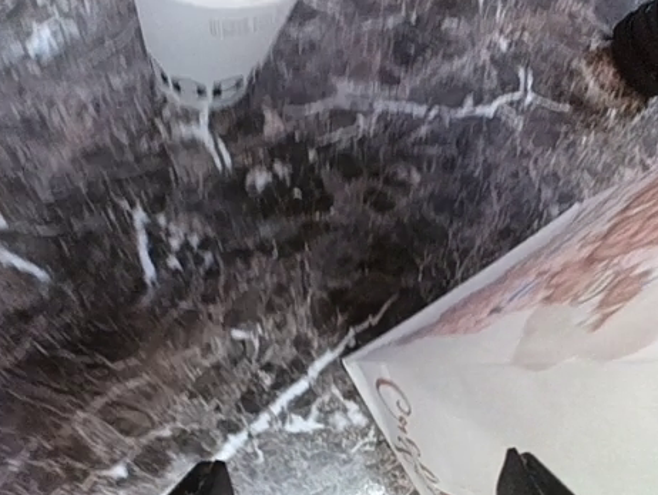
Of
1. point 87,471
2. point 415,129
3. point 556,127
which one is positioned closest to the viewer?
point 87,471

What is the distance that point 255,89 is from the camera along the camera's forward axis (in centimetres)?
27.2

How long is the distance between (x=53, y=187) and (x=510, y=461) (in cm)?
24.0

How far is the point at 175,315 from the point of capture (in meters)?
0.234

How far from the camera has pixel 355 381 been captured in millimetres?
250

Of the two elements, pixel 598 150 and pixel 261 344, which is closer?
pixel 261 344

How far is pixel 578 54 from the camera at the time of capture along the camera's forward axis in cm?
36.5

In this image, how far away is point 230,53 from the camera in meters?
0.200

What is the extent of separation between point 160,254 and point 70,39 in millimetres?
143

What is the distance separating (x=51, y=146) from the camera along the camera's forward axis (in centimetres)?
23.1

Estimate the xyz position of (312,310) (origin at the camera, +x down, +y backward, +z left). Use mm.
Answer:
(33, -254, 9)

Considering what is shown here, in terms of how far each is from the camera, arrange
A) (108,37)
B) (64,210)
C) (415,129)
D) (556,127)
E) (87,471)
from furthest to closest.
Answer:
(556,127) → (415,129) → (108,37) → (64,210) → (87,471)

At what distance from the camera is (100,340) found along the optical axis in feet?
0.724

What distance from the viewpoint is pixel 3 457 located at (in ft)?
0.631

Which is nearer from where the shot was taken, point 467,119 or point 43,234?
point 43,234

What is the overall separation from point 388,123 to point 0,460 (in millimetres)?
289

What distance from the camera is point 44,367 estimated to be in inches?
8.24

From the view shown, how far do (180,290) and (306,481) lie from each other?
0.383 ft

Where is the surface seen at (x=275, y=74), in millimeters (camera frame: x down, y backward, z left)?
(-102, -277, 32)

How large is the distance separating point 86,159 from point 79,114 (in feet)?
0.089

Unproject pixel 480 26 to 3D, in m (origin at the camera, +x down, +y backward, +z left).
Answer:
(-0.169, -0.336, -0.115)

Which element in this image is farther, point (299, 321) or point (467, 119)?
point (467, 119)

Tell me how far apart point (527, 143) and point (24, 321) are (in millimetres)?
333
